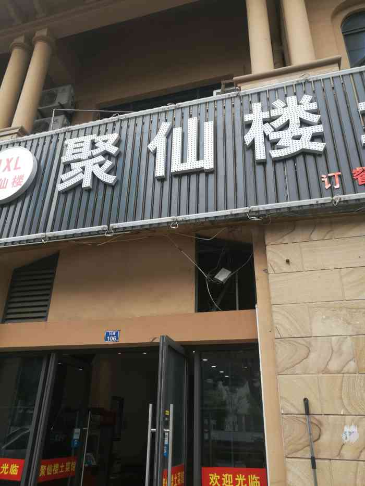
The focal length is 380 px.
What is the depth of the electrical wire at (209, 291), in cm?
369.8
